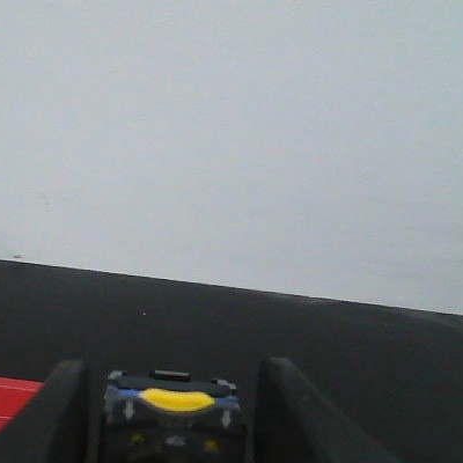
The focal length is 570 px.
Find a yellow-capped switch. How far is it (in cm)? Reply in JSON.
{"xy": [167, 399], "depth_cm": 10.7}
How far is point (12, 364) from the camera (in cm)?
64.6
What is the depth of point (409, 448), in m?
0.576
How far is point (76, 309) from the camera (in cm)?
78.1
